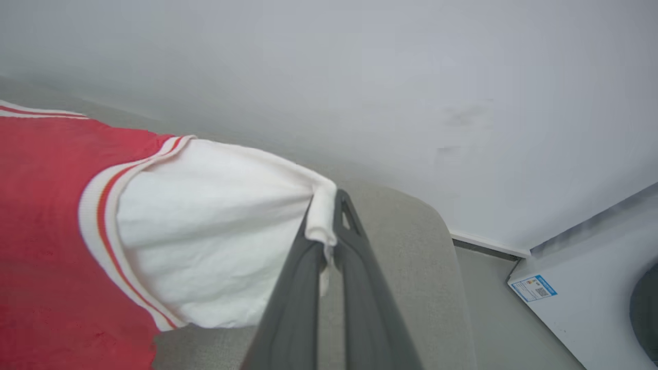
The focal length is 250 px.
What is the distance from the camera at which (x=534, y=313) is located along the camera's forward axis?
76.9 cm

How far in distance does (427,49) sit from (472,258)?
0.711 m

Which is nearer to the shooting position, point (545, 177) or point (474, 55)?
point (474, 55)

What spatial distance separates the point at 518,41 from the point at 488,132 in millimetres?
185

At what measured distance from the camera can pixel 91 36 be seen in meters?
0.506

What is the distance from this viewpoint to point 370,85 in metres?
0.501

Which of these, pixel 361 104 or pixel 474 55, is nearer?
pixel 474 55

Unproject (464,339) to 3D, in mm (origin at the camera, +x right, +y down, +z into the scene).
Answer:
(194, 223, 348)

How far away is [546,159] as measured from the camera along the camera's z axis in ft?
1.845

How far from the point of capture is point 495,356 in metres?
0.651

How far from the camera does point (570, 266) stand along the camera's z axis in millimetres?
648

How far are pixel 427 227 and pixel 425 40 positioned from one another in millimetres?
331

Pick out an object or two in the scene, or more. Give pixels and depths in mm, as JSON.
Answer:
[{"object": "blue label", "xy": [532, 288], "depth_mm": 747}]

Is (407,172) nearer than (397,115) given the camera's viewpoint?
No

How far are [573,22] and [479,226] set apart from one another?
569mm

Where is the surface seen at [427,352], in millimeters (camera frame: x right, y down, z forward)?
(128, 218, 315)

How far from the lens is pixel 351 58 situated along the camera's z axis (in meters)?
0.471

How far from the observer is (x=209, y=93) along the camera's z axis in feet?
1.871
